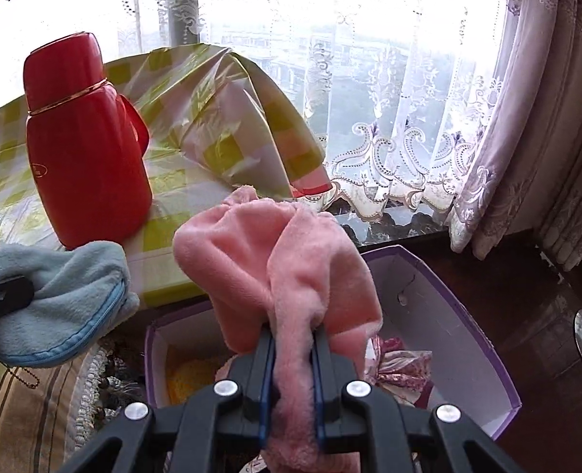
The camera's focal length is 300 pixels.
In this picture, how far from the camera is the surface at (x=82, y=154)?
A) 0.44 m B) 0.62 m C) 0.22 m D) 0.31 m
C)
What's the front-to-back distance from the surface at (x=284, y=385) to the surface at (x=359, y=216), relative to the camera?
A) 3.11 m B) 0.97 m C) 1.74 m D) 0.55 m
B)
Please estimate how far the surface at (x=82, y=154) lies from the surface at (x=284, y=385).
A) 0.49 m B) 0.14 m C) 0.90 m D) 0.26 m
D)
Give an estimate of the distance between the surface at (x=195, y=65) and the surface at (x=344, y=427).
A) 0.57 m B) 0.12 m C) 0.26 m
A)
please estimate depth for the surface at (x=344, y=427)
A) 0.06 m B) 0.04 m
A)
